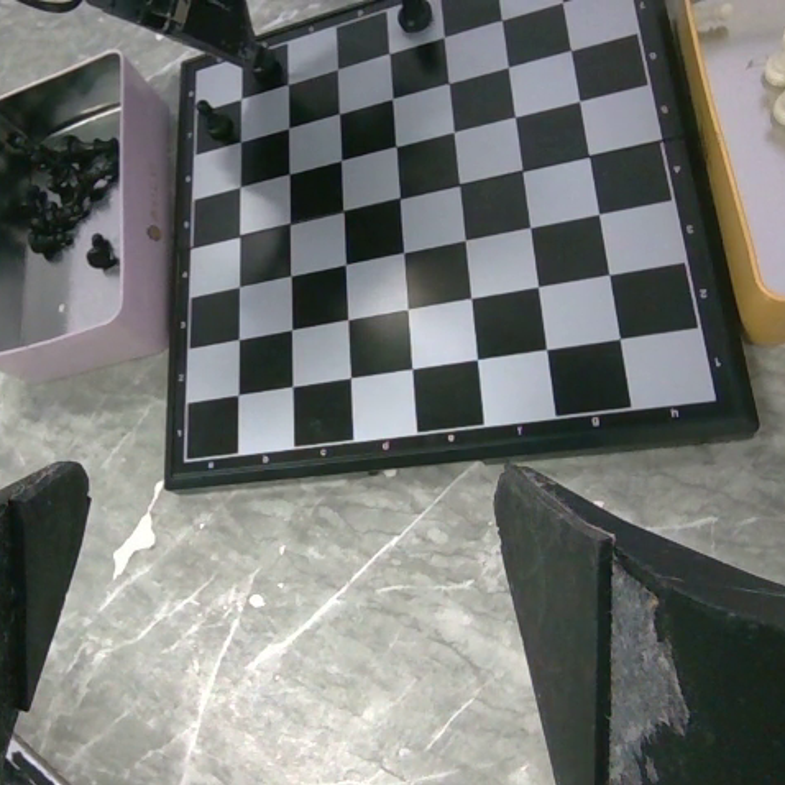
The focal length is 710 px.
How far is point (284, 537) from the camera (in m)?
0.367
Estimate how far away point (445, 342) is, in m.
0.345
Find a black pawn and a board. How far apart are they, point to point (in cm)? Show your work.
Black pawn: at (219, 123), depth ≈ 43.2 cm
Board: at (450, 302), depth ≈ 35.0 cm
Difference in the image plane ≈ 17.3 cm
Depth difference = 43.2 - 35.0 = 8.2 cm
Distance = sqrt(difference in the image plane^2 + depth difference^2) = sqrt(17.3^2 + 8.2^2) = 19.1 cm
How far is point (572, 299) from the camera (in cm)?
32.9
